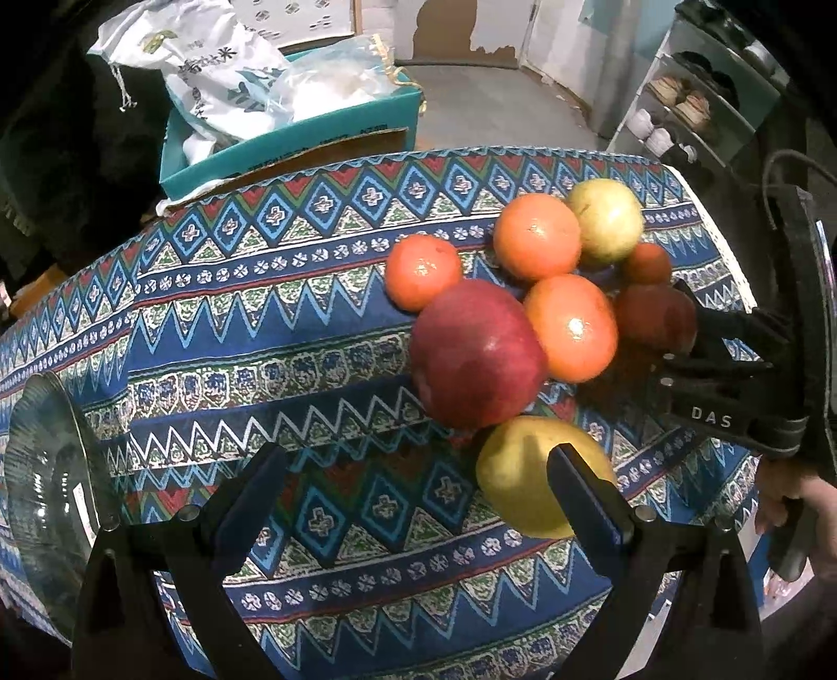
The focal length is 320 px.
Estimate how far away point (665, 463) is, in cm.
17.9
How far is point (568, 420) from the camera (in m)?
0.193
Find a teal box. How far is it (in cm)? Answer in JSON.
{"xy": [396, 112], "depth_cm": 33.1}
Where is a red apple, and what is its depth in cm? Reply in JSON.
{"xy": [477, 360], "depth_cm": 13.2}
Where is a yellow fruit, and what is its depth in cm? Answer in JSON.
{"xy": [516, 452], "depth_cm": 13.4}
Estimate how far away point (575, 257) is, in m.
0.185
